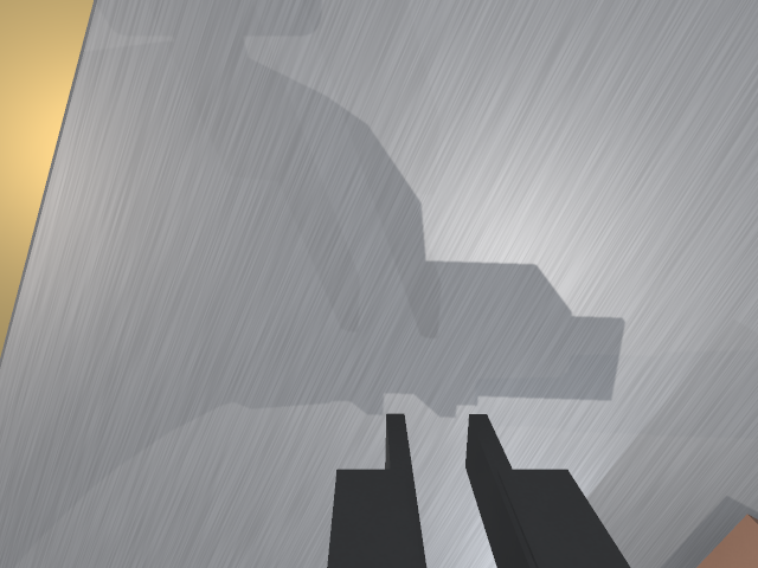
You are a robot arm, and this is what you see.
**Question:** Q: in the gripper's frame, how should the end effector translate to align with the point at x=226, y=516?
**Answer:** left: 6.2 cm, down: 4.0 cm

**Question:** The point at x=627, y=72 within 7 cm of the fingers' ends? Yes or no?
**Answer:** no

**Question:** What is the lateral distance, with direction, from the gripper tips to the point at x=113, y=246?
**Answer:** left: 8.5 cm

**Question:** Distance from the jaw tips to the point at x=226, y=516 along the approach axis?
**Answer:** 2.1 cm

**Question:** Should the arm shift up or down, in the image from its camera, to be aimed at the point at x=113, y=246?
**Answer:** up

